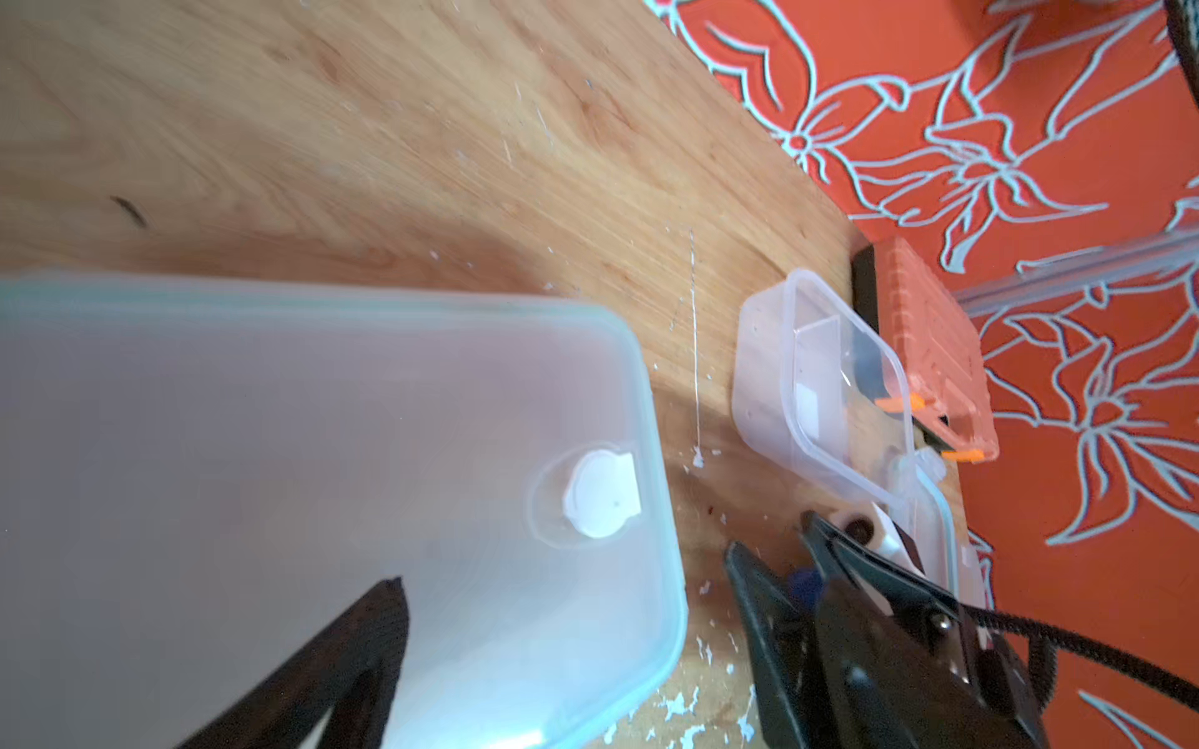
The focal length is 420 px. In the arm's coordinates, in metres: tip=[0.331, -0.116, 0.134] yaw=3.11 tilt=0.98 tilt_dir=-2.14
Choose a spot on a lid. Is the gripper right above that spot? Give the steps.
Lid: pixel (264, 445)
Where the gripper would land: (445, 558)
Error right in the picture ≈ -0.071 m
Error up in the picture ≈ 0.040 m
Picture right, in the arm's axes = (cos(yaw), sin(yaw)) = (cos(3.11), sin(3.11)) = (-1.000, 0.032)
Picture up, in the arm's axes = (-sin(yaw), cos(yaw)) = (-0.032, -1.000)
Move = error right × picture right + error up × picture up = -0.071 × (-1.000, 0.032) + 0.040 × (-0.032, -1.000) = (0.070, -0.042) m
New position = tip + move = (0.331, -0.116) + (0.070, -0.042) = (0.401, -0.158) m
Distance to move = √(0.070² + (-0.042)²) = 0.082 m
Lined up (within 0.02 m)? 0.082 ≥ 0.02, so no
